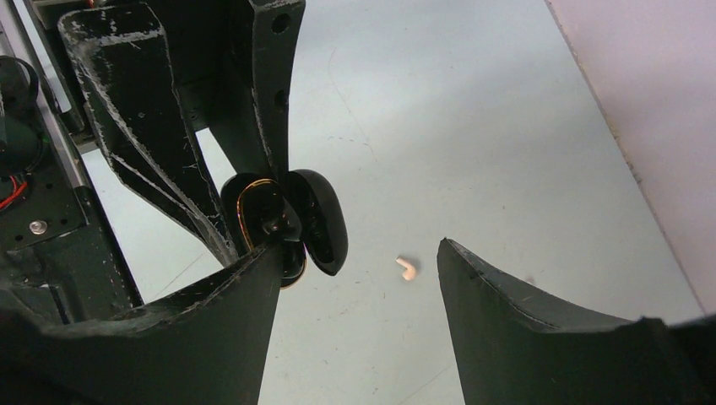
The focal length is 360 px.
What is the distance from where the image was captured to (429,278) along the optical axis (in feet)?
1.531

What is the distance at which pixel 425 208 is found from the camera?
0.481 meters

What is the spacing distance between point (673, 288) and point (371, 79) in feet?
1.880

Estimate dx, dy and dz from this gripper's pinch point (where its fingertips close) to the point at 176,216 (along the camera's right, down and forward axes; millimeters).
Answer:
(-85, -11, 18)

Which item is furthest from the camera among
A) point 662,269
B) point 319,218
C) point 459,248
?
point 662,269

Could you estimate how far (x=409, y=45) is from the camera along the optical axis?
517 millimetres

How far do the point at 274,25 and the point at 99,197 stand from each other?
0.371 metres

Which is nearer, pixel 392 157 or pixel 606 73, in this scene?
pixel 392 157

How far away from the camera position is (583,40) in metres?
0.585

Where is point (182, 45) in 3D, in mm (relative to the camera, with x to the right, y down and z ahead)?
(-63, -56, 127)

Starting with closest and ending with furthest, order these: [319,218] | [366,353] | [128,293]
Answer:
1. [319,218]
2. [128,293]
3. [366,353]

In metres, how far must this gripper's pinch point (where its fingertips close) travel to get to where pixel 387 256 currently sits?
0.313

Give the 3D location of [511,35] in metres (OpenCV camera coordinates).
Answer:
(0.237, -0.268, 0.569)

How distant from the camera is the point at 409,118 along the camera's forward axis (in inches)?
19.58

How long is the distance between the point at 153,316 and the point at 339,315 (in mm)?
377

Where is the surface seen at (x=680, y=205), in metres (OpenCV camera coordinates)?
(0.491, 0.002, 0.553)

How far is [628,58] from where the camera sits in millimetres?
538

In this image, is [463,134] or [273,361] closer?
[273,361]

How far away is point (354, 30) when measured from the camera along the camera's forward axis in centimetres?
49.9

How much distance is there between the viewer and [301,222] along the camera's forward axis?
0.523 feet

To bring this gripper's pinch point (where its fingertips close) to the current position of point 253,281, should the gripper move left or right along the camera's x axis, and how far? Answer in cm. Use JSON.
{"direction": "left", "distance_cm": 3.2}

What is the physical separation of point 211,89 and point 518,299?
14.7cm

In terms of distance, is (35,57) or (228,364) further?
(35,57)

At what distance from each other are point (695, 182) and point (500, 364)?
0.640m

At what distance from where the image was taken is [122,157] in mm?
151

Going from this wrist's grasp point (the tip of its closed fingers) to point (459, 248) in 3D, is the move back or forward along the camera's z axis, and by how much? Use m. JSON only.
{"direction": "back", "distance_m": 0.021}
